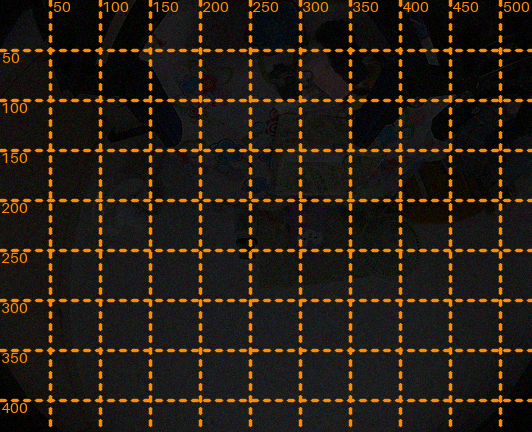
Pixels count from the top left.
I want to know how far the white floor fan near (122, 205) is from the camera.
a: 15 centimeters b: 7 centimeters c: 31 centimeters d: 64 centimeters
d: 64 centimeters
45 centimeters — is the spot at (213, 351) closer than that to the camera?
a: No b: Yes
a: No
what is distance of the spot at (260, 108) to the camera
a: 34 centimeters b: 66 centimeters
a: 34 centimeters
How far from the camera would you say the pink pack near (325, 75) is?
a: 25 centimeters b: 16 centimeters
a: 25 centimeters
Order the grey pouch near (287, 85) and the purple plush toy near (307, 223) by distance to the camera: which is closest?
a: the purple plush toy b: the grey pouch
b: the grey pouch
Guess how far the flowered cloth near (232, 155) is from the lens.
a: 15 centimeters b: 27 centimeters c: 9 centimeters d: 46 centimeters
d: 46 centimeters
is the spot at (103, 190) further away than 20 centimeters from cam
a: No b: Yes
b: Yes
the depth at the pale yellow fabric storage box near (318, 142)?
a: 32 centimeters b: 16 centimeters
a: 32 centimeters
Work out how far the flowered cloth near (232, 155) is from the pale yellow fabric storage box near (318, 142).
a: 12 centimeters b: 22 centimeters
b: 22 centimeters
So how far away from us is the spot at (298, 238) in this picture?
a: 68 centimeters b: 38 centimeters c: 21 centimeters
a: 68 centimeters
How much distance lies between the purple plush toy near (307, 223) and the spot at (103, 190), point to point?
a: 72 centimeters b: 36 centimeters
a: 72 centimeters
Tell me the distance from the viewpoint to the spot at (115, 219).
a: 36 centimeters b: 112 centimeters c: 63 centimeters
c: 63 centimeters
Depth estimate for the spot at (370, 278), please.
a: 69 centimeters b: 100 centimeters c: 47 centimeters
a: 69 centimeters
